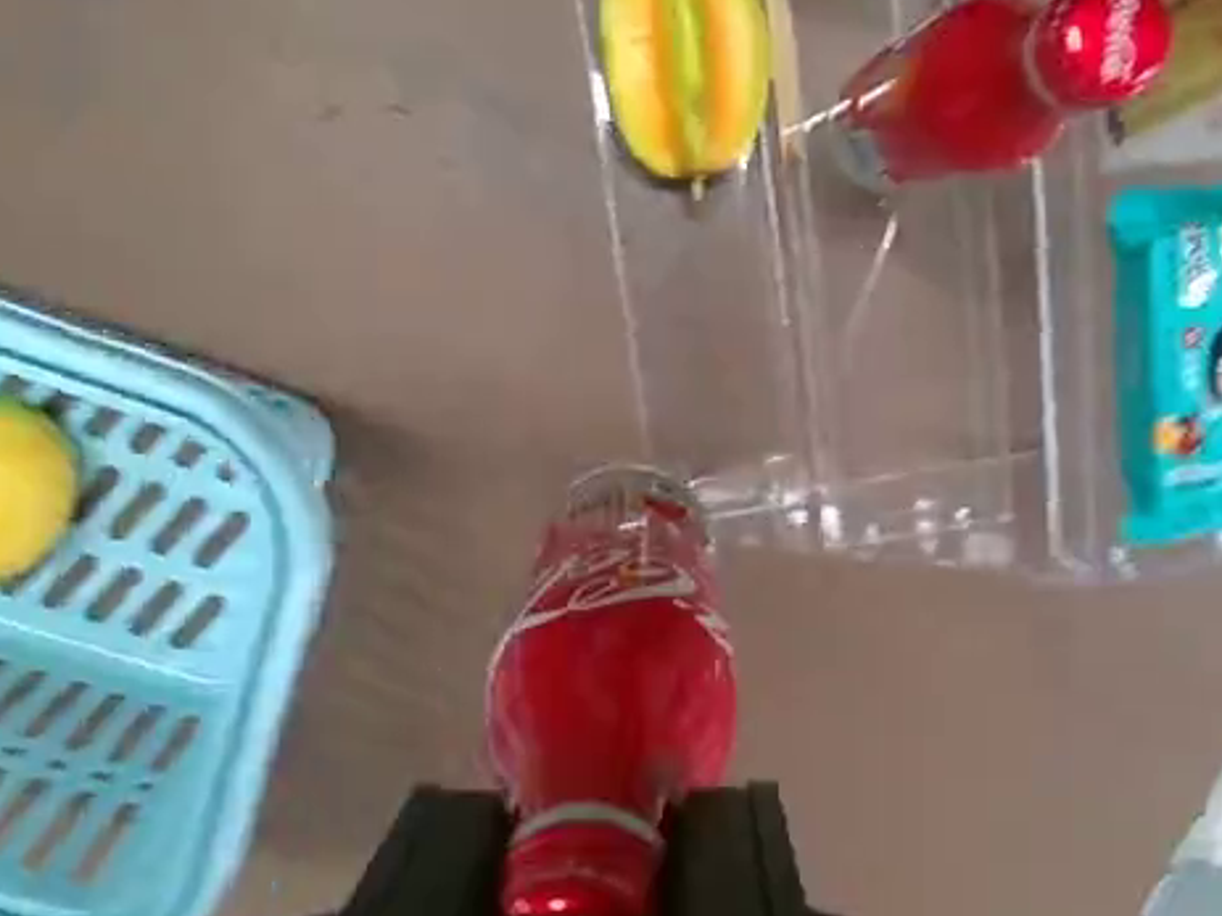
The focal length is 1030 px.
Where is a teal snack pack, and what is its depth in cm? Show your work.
Location: (1199, 252)
Edge pixels: (1199, 189), (1211, 534)
Apparent span = √((1211 − 1199)² + (534 − 189)²) = 345 px
Actual span ≈ 11.8 cm
Distance = focal length × actual span ÷ apparent span = 1030 × 11.8 ÷ 345 = 35.2 cm
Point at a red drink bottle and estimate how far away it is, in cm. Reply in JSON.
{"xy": [977, 91], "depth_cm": 28.4}
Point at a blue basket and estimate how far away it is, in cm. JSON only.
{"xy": [38, 751], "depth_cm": 45.1}
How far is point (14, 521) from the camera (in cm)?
45.2
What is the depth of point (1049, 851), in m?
0.59
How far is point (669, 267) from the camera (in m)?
0.50
